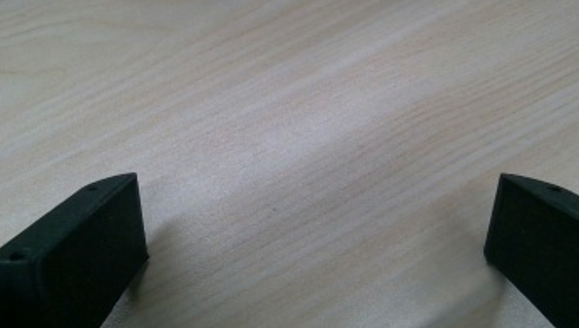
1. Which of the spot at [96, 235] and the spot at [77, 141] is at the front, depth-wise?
The spot at [96, 235].
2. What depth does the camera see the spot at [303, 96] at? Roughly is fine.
6in.
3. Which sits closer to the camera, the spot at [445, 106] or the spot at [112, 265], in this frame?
The spot at [112, 265].
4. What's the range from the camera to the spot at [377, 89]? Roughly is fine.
7in.
